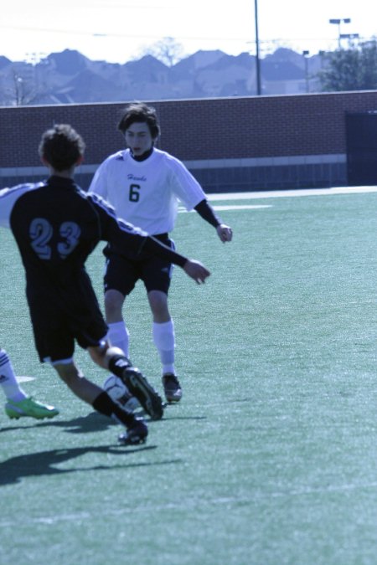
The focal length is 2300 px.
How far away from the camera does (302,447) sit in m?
11.6

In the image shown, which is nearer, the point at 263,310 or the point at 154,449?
the point at 154,449

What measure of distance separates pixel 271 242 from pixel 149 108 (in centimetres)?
2272

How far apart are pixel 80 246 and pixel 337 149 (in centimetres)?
5894

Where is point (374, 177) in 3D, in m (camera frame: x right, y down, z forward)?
(5.70, -3.20, 70.19)

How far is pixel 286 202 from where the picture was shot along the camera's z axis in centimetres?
5525

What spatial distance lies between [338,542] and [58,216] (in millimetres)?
3397

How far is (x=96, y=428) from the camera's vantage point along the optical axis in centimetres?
1303

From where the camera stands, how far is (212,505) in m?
9.53

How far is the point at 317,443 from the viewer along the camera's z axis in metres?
11.8

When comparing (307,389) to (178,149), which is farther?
(178,149)

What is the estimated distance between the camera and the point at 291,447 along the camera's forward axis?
38.2ft

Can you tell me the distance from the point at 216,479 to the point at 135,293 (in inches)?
660

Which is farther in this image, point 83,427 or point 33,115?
point 33,115

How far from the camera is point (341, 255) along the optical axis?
32.7 meters

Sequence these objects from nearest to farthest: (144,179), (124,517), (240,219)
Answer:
(124,517)
(144,179)
(240,219)

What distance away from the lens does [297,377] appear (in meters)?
15.9

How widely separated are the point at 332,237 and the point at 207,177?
3196 cm

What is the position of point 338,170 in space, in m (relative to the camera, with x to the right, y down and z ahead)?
(4.58, -3.44, 70.31)

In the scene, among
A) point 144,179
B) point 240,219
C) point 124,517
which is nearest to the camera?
point 124,517

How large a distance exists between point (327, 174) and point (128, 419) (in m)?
58.9

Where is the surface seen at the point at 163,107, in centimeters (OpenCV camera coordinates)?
(-75, -532, 6981)

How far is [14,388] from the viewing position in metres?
12.9
